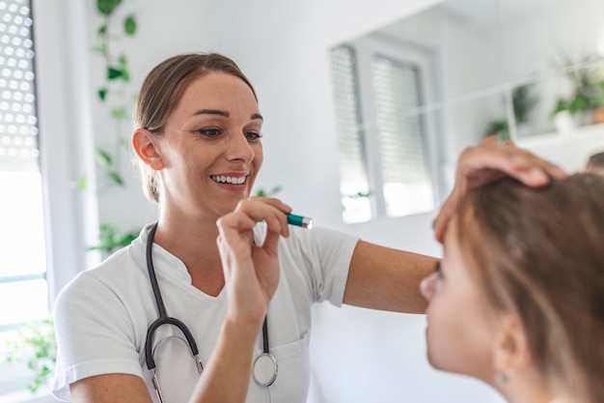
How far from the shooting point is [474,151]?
0.82 metres

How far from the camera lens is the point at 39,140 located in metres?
2.29

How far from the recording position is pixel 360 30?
206 centimetres

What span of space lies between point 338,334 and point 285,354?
3.05 ft

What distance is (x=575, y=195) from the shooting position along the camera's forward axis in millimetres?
683

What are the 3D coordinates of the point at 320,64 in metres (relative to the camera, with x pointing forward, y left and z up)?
(2.22, -0.07, 0.50)

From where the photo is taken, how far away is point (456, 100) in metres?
1.79

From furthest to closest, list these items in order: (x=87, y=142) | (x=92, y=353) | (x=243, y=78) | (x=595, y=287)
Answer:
(x=87, y=142)
(x=243, y=78)
(x=92, y=353)
(x=595, y=287)

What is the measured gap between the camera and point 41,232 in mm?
2264

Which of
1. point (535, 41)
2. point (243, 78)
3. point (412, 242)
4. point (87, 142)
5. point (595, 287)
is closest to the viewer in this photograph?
point (595, 287)

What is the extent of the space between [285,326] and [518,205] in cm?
71

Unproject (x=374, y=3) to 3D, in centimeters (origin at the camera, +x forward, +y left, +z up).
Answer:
(202, -24, 66)

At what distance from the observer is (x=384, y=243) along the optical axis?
2006mm

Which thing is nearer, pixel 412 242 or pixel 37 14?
pixel 412 242

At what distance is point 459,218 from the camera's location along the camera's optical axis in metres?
0.78

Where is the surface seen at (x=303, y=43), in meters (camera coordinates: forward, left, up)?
(2.30, -0.01, 0.60)

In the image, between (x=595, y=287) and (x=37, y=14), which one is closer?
(x=595, y=287)

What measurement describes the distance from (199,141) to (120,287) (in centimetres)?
34

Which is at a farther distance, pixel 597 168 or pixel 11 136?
pixel 11 136

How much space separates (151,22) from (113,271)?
1571mm

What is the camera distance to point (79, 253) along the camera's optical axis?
2.33m

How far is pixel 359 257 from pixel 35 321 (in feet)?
4.80

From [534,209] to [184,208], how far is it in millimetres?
814
